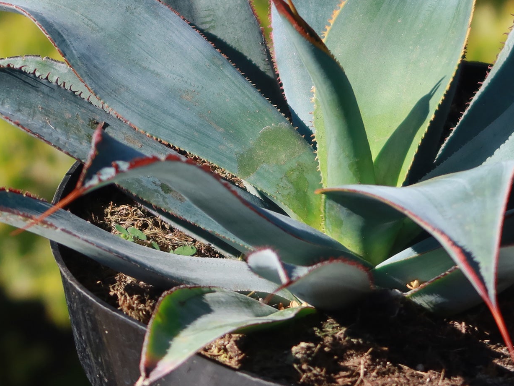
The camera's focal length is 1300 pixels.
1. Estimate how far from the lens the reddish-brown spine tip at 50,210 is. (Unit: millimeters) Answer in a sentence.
The distance from the camera to the reddish-brown spine tip at 50,210 is 423 millimeters.
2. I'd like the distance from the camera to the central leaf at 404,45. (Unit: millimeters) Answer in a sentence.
Relative to the camera, the central leaf at 404,45 sits at a depth of 518 millimeters.
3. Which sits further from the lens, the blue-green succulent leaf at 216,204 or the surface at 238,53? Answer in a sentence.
Comparing the surface at 238,53 with the blue-green succulent leaf at 216,204, the object at greater depth is the surface at 238,53.
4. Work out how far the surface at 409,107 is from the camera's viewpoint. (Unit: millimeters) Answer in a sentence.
From where the picture was taken, the surface at 409,107 is about 519 millimeters away.
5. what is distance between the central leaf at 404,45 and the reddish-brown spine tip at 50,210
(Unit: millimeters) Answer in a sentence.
A string stretched from the central leaf at 404,45 to the reddish-brown spine tip at 50,210 would measure 164 millimeters.
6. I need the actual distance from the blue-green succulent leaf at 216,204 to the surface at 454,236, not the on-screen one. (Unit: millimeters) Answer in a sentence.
Measured in 3D, the distance from the blue-green succulent leaf at 216,204 to the surface at 454,236 is 92 millimeters.
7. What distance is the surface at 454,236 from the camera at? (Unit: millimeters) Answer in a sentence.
In this image, the depth of the surface at 454,236 is roughly 406 millimeters.
